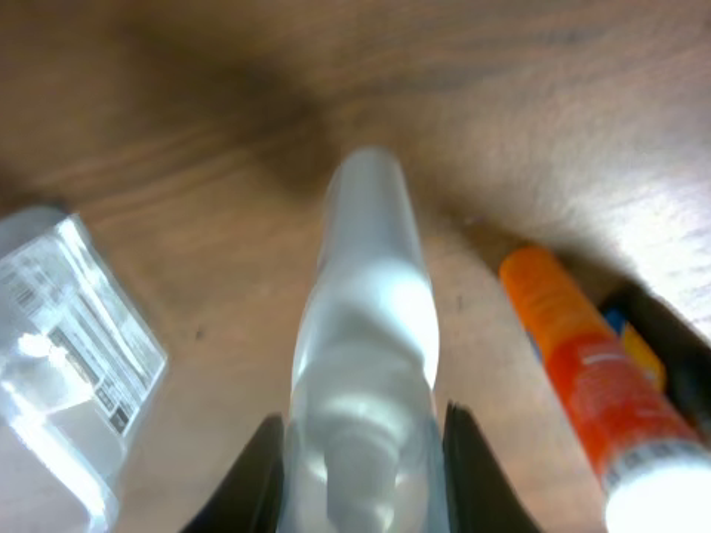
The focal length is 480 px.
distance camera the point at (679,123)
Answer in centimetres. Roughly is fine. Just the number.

21

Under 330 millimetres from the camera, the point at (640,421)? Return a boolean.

true

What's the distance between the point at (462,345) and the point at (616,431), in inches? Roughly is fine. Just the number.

5

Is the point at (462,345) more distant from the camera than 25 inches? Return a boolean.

false

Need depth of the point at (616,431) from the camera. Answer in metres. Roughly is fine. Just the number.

0.13

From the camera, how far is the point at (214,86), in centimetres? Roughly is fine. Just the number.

21

